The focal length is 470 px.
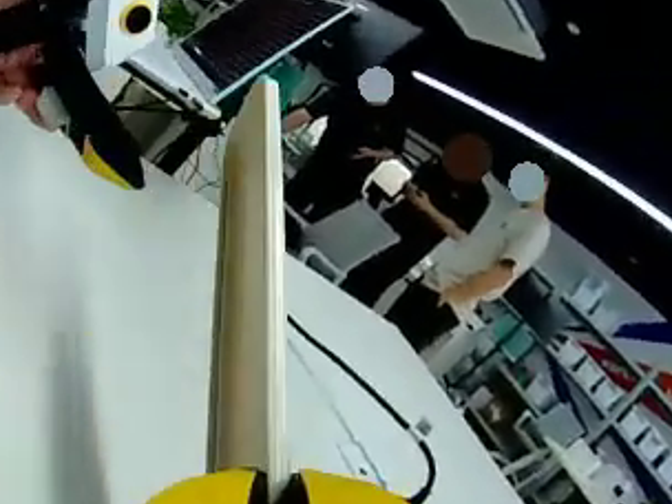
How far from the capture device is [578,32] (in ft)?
8.368

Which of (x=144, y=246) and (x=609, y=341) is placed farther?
(x=609, y=341)

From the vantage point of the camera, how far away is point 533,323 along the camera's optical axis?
12.166ft

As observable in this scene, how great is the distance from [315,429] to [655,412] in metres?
4.971

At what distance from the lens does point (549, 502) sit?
3.182 m

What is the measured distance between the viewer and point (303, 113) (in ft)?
7.410

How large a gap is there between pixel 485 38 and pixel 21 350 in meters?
3.941

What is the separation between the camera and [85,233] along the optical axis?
35.1cm

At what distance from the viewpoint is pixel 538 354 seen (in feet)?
15.771

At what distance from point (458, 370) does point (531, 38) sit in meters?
3.024

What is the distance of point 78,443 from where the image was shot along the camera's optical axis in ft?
0.630

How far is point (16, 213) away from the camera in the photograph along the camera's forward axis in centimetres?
28.8

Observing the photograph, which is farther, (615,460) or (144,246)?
(615,460)

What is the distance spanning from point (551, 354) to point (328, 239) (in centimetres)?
349.5

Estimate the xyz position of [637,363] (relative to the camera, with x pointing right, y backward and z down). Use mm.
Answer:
(3282, -4155, 1156)

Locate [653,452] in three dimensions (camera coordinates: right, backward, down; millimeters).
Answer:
(3254, -3566, 1942)

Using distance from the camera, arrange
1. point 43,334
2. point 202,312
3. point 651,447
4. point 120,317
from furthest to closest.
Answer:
point 651,447, point 202,312, point 120,317, point 43,334
